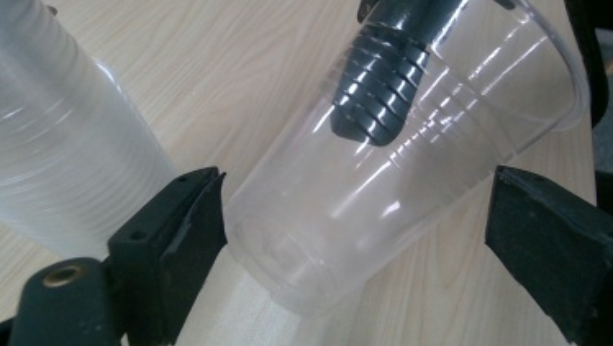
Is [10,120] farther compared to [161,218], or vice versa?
[10,120]

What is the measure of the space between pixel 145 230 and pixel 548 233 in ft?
0.272

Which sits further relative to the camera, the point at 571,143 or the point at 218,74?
the point at 218,74

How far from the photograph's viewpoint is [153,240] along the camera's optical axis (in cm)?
6.7

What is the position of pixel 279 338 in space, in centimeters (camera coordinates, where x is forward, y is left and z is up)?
(17.3, 1.3, -7.9)

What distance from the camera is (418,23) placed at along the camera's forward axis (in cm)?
10.7

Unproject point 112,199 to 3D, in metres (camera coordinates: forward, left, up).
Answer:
(0.154, 0.082, -0.011)

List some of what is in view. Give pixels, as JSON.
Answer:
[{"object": "single clear plastic cup", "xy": [399, 181]}]

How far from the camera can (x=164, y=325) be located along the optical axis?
7.1cm

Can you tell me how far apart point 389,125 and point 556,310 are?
65 mm

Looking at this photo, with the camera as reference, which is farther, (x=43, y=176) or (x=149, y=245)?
(x=43, y=176)

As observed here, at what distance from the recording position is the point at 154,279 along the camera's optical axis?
0.220 ft

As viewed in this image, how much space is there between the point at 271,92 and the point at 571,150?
0.689ft

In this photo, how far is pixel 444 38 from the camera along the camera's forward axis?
105 mm

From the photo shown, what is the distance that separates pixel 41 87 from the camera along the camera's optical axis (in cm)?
11.9

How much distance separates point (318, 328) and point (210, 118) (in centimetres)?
16.6

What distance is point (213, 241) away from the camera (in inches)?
3.68

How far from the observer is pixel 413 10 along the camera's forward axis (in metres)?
0.109
